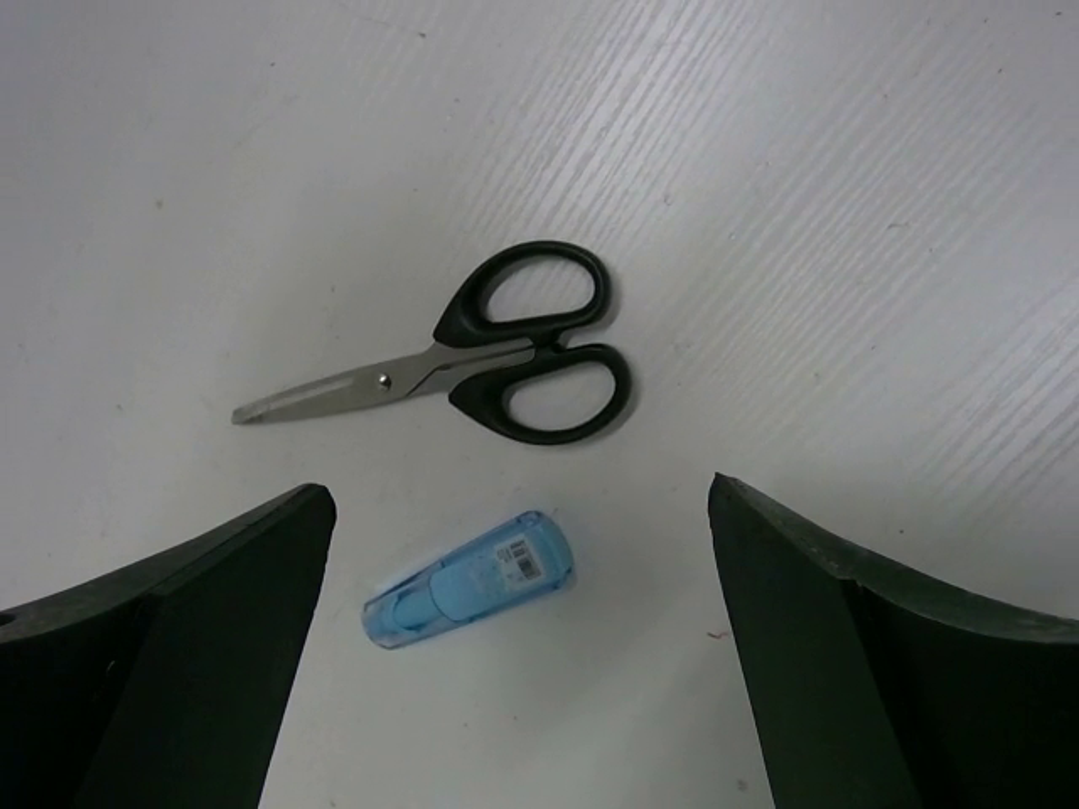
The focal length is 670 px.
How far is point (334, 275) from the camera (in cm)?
23.8
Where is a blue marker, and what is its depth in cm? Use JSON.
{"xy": [518, 563], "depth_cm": 21.7}
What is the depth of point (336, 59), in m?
0.23
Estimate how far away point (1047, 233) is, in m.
0.17
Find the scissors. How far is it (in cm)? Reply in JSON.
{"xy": [477, 361], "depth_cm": 22.0}
